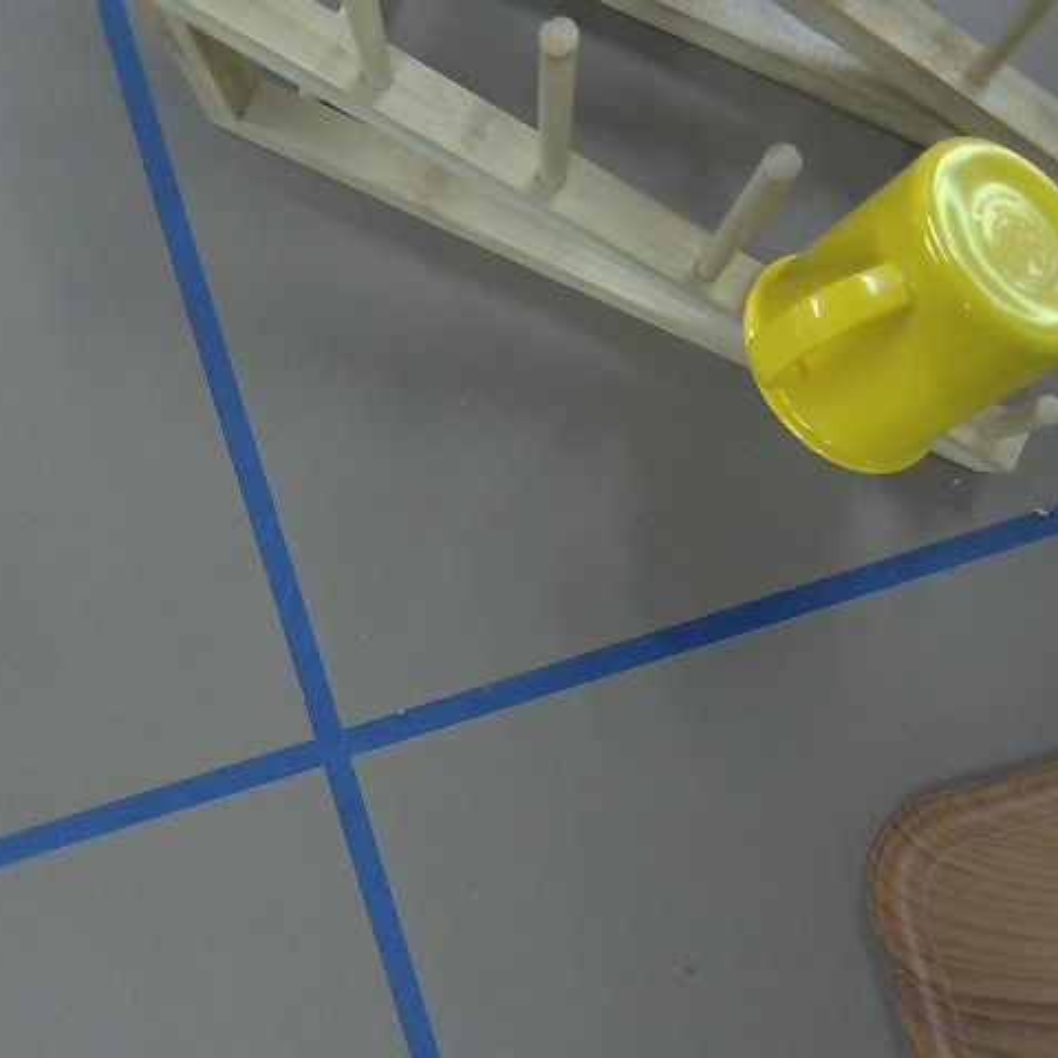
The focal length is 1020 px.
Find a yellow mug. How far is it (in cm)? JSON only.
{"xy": [955, 287], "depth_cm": 25.1}
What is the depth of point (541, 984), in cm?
35.8
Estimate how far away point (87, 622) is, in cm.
36.9
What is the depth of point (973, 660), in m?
0.362
